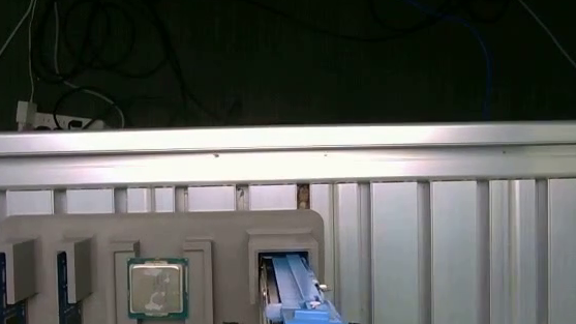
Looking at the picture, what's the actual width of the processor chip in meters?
Close to 0.035 m.
